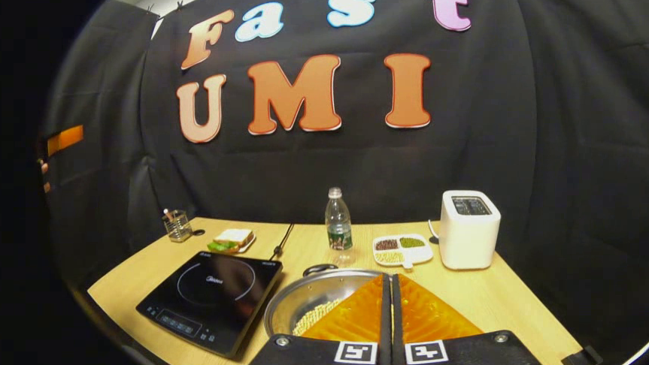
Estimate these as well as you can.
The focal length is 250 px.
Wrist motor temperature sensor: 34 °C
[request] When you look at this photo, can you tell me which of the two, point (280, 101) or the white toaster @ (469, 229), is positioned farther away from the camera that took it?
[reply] It's point (280, 101).
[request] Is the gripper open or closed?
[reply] The gripper looks closed, with its two orange fingers almost touching.
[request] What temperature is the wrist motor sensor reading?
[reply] 34 °C
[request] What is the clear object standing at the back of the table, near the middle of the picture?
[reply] It is a plastic bottle with a label around it.
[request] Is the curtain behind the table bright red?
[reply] No, the curtain behind the table is black.
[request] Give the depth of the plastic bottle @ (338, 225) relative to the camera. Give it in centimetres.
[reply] About 53.7 cm.
